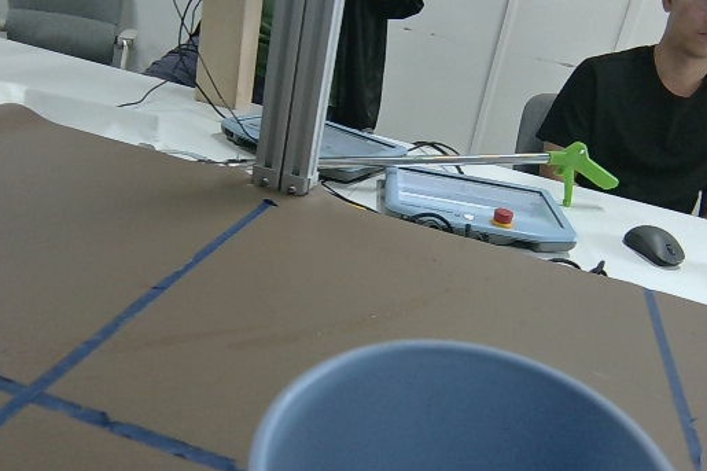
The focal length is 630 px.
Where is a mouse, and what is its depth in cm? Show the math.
Pixel: (655, 243)
Edges: (632, 228), (681, 261)
Apparent size = sqrt((681 - 632)^2 + (261 - 228)^2) = 59 px
Real size: about 9.2 cm
Depth = focal length * real size / apparent size = 630 * 9.2 / 59 = 98.2 cm
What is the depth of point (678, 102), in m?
1.430
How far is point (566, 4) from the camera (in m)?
2.381
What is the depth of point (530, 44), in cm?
245.4
